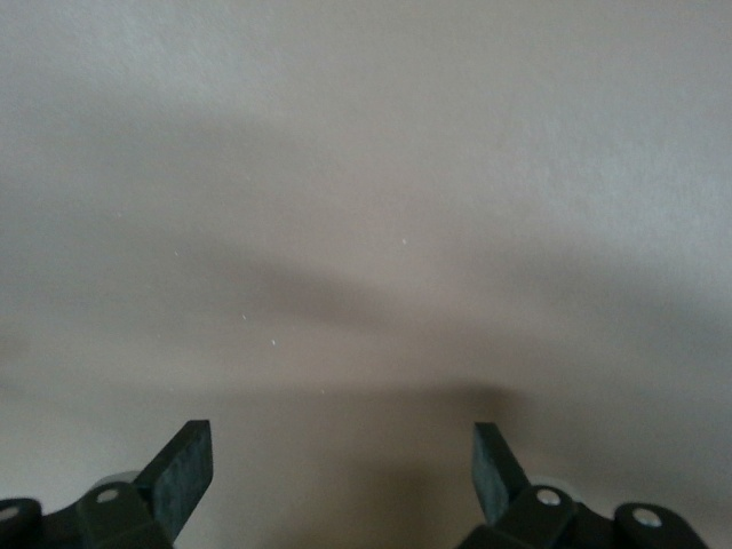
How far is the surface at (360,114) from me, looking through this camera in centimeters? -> Roughly 25.4 cm.
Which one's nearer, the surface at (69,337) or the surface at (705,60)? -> That would be the surface at (705,60).
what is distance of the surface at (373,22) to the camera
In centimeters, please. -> Approximately 24.1 cm.
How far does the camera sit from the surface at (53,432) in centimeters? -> Roughly 32.6 cm.
